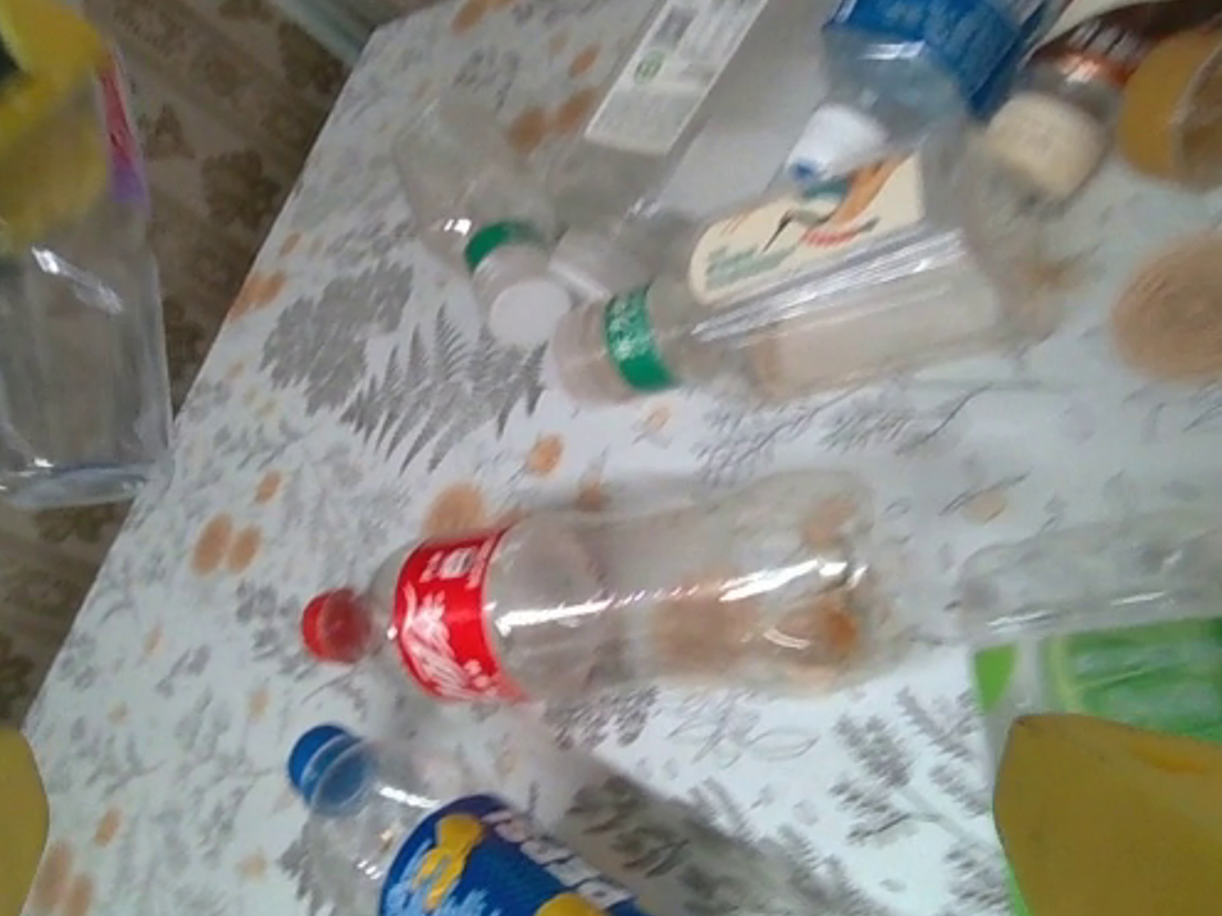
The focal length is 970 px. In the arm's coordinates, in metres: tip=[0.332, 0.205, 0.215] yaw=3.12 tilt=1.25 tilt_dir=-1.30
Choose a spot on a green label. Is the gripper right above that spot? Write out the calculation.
Green label: pixel (630, 339)
Going straight down, the gripper lands: below the picture
Error right in the picture: about -0.068 m
Error up in the picture: about 0.204 m
Picture right, in the arm's axes = (cos(yaw), sin(yaw)) = (cos(3.12), sin(3.12)) = (-1.000, 0.022)
Picture up, in the arm's axes = (-sin(yaw), cos(yaw)) = (-0.022, -1.000)
Move = error right * picture right + error up * picture up = -0.068 * (-1.000, 0.022) + 0.204 * (-0.022, -1.000) = (0.064, -0.205) m
New position = tip + move = (0.332, 0.205) + (0.064, -0.205) = (0.396, 0.000) m
Distance to move = sqrt(0.064^2 + (-0.205)^2) = 0.215 m
Lined up (within 0.02 m)? 0.215 >= 0.02, so no
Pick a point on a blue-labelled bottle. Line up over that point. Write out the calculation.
Blue-labelled bottle: pixel (438, 867)
Going straight down, the gripper lands: below the picture
Error right in the picture: about -0.153 m
Error up in the picture: about 0.044 m
Picture right, in the arm's axes = (cos(yaw), sin(yaw)) = (cos(3.12), sin(3.12)) = (-1.000, 0.022)
Picture up, in the arm's axes = (-sin(yaw), cos(yaw)) = (-0.022, -1.000)
Move = error right * picture right + error up * picture up = -0.153 * (-1.000, 0.022) + 0.044 * (-0.022, -1.000) = (0.152, -0.047) m
New position = tip + move = (0.332, 0.205) + (0.152, -0.047) = (0.484, 0.158) m
Distance to move = sqrt(0.152^2 + (-0.047)^2) = 0.159 m
Lined up already (within 0.02 m)? 0.159 >= 0.02, so no
